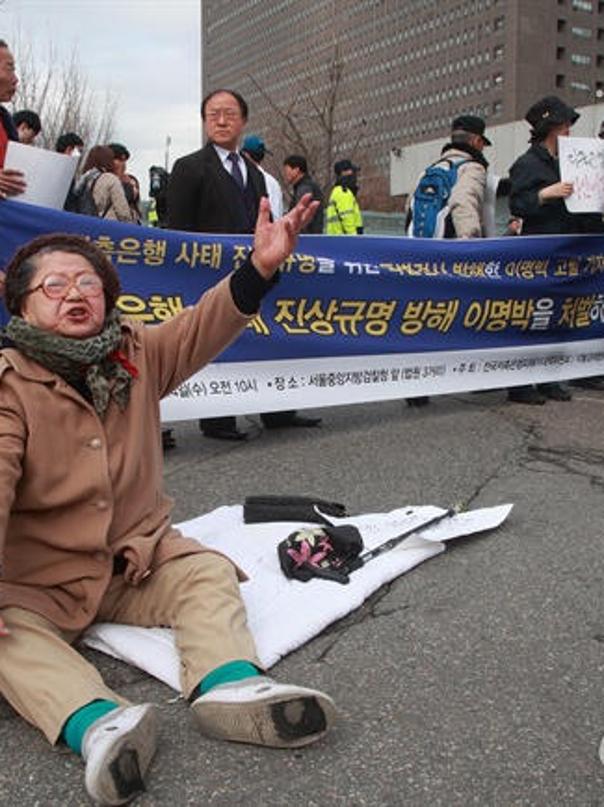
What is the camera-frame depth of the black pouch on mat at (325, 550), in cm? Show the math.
Opposite edges: (276, 550), (363, 550)
Actual size across the view ≈ 31.2 cm
Size in pixels = 363 - 276 = 87 px
Focal length ≈ 870 px
Depth = focal length × actual size / size in pixels = 870 × 31.2 / 87 = 312.0 cm
